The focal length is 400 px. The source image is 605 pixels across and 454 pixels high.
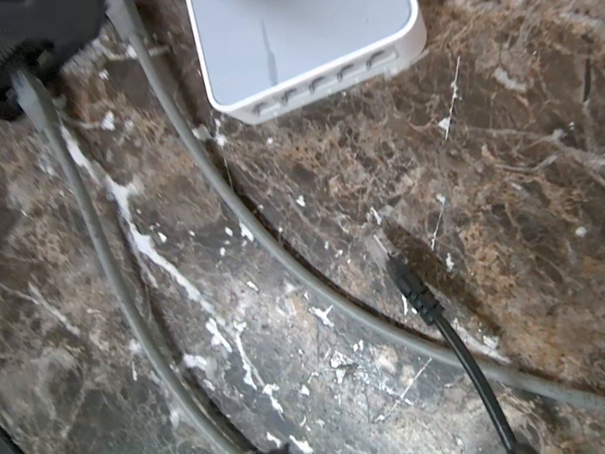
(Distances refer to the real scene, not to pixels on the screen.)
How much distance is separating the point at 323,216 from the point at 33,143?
195mm

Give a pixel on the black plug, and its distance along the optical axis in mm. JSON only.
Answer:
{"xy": [413, 289], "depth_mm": 161}

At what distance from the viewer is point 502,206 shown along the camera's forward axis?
0.528ft

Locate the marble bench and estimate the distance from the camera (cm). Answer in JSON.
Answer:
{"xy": [602, 145], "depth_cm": 14.3}

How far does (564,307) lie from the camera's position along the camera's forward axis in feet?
0.485

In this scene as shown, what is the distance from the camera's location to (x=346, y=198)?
0.196m

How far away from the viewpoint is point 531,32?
0.517 ft

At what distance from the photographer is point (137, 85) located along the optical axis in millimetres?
256

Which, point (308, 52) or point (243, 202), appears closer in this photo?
point (308, 52)

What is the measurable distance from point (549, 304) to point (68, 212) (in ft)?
0.888

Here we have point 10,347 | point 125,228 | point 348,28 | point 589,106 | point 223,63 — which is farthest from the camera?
point 10,347

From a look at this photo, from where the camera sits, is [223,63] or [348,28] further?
[223,63]

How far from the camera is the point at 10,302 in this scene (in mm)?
299

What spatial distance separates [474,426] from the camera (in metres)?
0.164

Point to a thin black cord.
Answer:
[473, 375]

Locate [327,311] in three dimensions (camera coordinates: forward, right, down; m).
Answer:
(0.199, 0.014, 0.039)

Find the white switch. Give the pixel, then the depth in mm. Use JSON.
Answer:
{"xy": [302, 0], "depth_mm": 187}

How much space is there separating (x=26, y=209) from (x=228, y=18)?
0.581 ft

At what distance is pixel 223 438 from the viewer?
0.711ft

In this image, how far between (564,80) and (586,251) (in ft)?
0.225

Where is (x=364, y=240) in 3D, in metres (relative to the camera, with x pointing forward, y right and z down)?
(0.191, 0.031, 0.006)
